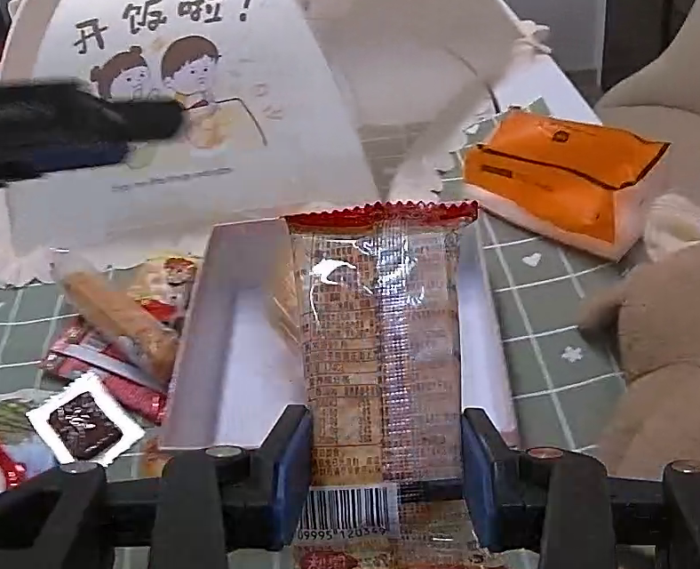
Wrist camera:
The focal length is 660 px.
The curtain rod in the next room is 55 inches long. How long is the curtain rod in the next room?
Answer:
The curtain rod is 55 inches long.
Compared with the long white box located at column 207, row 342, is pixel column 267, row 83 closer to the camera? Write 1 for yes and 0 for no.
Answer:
0
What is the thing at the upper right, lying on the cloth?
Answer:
An orange and white soft pack
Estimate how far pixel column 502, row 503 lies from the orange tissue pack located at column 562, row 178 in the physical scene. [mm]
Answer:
447 millimetres.
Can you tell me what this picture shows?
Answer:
A gripper holds a clear-backed snack packet over an open white box on a checked tablecloth, with other packets and a soft brown plush-looking object around it.
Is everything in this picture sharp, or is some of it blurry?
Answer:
Some of it is blurry, especially the dark object at the upper left.
